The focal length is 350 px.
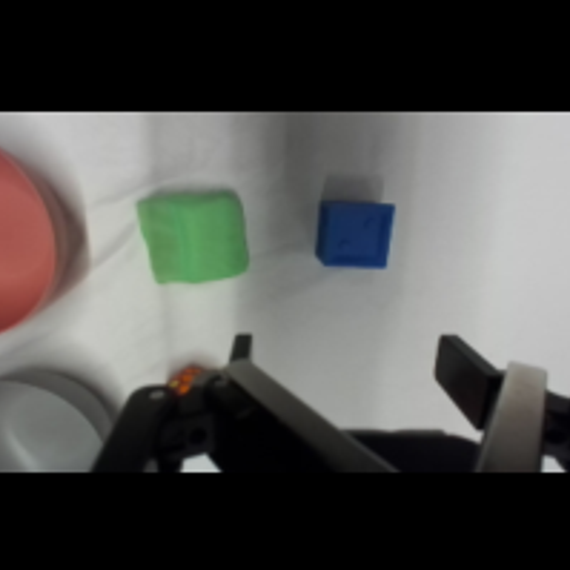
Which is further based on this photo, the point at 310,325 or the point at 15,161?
the point at 310,325

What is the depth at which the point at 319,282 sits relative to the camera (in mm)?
355

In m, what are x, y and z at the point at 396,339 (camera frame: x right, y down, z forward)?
(0.119, 0.059, 0.373)

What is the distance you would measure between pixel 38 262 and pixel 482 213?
1.446ft

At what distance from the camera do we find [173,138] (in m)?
0.32

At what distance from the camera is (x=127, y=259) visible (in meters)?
0.34

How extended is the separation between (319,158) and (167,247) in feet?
0.54

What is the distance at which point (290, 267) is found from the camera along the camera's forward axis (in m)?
0.35

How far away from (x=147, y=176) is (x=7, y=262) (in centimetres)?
16.5

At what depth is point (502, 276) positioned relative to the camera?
14.32 inches

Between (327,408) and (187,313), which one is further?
(327,408)

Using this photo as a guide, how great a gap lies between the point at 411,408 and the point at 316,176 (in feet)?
0.90

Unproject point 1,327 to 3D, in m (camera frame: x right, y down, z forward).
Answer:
(-0.248, 0.038, 0.296)

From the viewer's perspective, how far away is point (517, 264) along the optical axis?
0.36 m

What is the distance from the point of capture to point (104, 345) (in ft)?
1.18

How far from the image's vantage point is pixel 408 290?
36.2 centimetres

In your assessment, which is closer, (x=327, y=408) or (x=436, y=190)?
(x=436, y=190)

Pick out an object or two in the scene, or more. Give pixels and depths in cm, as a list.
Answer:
- grey bowl [27,428]: 37.0 cm
- green block [193,236]: 30.0 cm
- pink bowl [1,250]: 33.2 cm
- blue cube [353,236]: 29.6 cm
